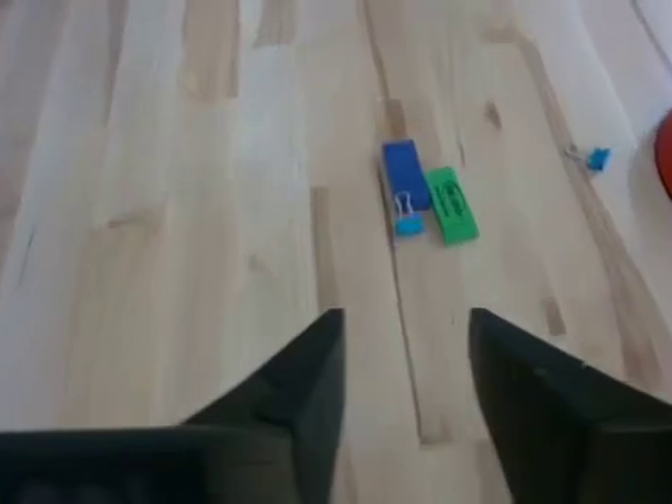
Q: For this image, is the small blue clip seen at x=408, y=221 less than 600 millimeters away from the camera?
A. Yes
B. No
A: A. Yes
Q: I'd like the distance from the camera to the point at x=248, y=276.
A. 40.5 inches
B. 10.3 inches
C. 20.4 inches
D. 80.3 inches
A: B. 10.3 inches
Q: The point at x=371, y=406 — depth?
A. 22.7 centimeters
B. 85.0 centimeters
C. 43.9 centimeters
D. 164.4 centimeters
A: A. 22.7 centimeters
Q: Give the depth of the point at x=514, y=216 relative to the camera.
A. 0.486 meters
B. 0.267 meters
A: B. 0.267 meters
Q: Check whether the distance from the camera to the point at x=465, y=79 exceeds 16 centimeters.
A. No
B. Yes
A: B. Yes
